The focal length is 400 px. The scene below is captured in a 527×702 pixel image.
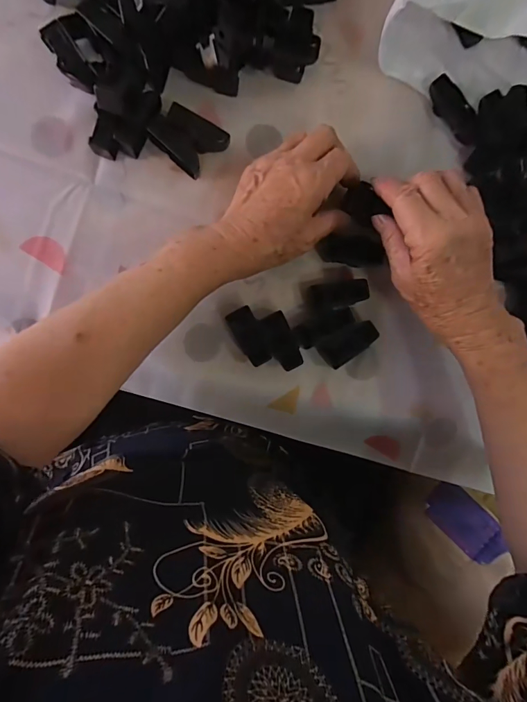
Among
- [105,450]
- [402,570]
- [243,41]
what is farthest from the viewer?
[402,570]

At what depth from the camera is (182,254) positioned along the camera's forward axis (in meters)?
0.284

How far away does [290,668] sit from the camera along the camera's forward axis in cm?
20.4

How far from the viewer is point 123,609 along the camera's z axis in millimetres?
201

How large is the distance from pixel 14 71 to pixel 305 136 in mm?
237

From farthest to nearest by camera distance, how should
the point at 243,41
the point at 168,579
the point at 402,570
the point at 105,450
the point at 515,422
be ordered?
the point at 402,570 → the point at 105,450 → the point at 243,41 → the point at 515,422 → the point at 168,579

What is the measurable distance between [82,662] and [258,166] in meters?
0.318

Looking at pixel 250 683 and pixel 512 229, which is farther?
pixel 512 229

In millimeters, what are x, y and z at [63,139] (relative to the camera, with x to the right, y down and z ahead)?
(-162, -172, 329)

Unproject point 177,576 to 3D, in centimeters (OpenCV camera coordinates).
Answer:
(-5.0, 13.2, 23.4)

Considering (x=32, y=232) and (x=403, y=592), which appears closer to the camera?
(x=32, y=232)

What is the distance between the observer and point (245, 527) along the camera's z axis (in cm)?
29.1

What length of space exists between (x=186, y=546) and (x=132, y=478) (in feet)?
0.248

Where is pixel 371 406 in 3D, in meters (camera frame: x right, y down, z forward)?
(0.101, 0.052, 0.374)

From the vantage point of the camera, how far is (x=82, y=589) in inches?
8.00

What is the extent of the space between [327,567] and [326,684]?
8.0 centimetres

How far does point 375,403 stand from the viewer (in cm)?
37.3

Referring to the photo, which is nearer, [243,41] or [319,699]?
[319,699]

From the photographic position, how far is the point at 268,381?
0.362m

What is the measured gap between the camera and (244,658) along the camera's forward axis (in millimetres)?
196

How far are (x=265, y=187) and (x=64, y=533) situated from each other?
0.265 metres

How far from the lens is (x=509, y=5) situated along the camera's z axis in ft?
0.943

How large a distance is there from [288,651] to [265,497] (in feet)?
0.412
